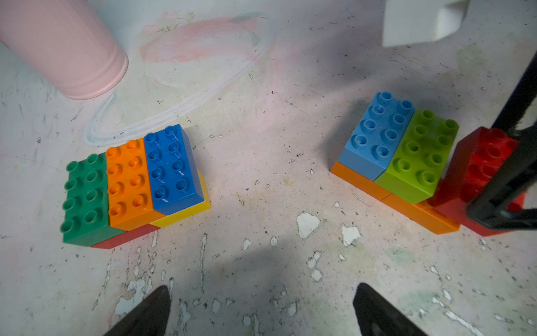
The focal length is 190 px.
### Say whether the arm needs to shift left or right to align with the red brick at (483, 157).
Right

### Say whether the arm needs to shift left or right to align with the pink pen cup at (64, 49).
Left

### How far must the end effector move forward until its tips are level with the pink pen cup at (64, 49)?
16.5 cm

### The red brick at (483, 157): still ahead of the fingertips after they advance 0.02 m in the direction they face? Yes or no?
Yes

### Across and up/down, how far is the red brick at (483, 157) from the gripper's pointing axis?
Right 14.4 cm, up 4.5 cm

